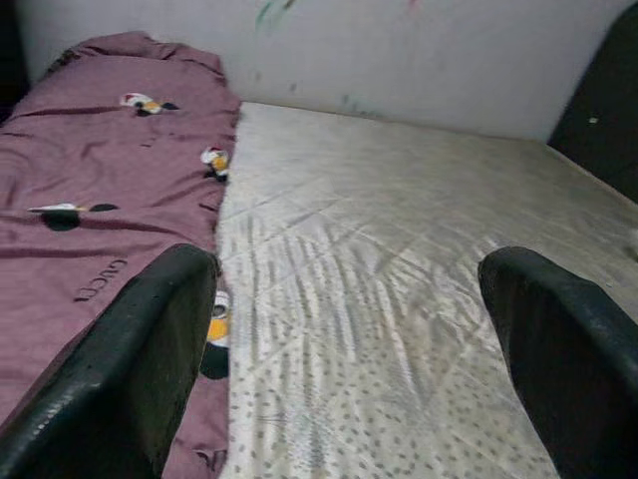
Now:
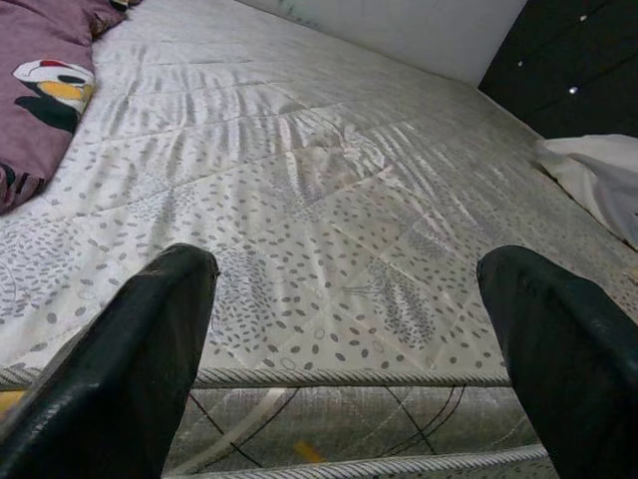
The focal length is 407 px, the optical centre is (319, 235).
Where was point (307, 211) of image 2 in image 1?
[426, 416]
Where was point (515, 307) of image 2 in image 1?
on the gripper
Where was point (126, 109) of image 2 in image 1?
[256, 320]
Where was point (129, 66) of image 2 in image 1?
[245, 256]
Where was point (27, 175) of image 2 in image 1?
[216, 453]
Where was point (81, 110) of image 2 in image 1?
[229, 344]
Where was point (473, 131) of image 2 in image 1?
[554, 221]
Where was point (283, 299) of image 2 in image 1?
out of view
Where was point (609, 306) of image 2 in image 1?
on the gripper
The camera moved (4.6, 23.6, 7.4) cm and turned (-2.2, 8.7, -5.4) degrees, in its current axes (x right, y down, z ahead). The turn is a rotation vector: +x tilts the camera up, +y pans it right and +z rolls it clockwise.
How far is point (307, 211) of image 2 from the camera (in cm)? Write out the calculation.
In image 1: (426, 416)
Lens distortion: small
With the camera's turn undone = (426, 416) rotated by (2.2, -8.7, 5.4) degrees = (345, 399)
Shift in y = 399 - 211 = 188 px
Pixels from centre = 399 - 235 = 164 px
Depth = (focal length × move down - pixels from centre × move ahead) / shift = (407 × 23.6 - 164 × 7.4) / 188 = (9605.2 - 1213.6) / 188 = 8391.6 / 188 = 44.6 cm
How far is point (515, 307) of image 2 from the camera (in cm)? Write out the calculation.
In image 1: it moves with the camera, so can't triangulate
Depth ≈ 8.8 cm
